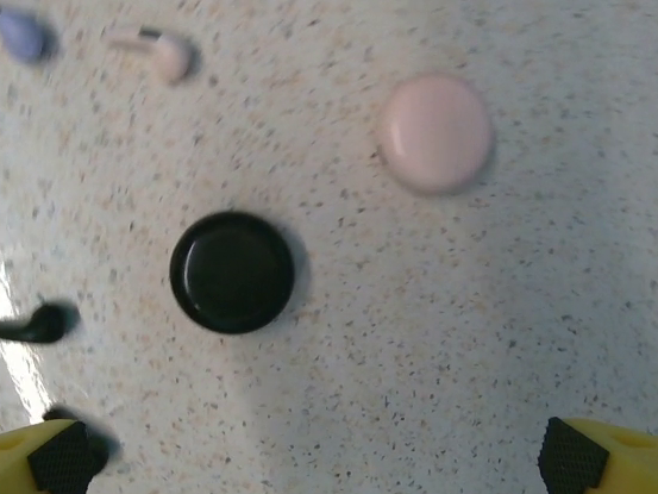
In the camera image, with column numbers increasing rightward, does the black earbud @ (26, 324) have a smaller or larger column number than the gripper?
smaller
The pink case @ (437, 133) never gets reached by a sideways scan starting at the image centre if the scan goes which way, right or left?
left
